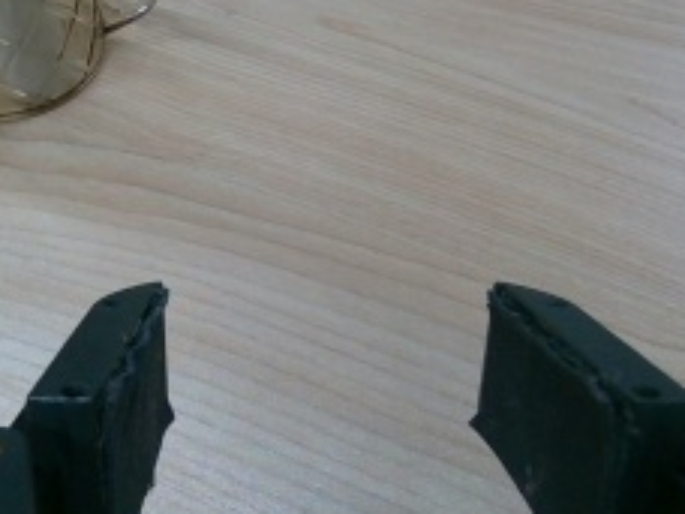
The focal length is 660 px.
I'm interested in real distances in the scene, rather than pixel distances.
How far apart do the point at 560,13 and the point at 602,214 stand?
0.106 meters

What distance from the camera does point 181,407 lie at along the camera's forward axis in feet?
0.520

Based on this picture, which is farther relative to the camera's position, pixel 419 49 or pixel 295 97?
pixel 419 49

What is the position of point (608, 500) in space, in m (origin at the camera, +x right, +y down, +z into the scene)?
(0.029, 0.027, 0.075)

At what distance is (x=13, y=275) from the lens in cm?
17.8

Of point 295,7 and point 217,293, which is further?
point 295,7

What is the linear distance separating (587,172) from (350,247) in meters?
0.083

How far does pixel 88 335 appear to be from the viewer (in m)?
0.082

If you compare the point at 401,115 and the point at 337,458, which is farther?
the point at 401,115

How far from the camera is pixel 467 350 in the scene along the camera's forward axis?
175 millimetres

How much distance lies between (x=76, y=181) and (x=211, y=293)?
0.207 ft

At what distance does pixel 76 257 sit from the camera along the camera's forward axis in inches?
7.25

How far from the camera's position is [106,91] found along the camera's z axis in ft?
0.751

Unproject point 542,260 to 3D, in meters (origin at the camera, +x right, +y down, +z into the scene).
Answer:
(0.057, 0.001, 0.196)

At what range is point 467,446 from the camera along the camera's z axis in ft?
0.522

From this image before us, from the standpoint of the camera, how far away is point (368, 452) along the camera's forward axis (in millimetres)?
156

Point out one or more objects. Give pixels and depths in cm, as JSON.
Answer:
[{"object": "cup", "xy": [1, 19], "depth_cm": 19.6}]

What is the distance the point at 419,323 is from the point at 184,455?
0.071 m
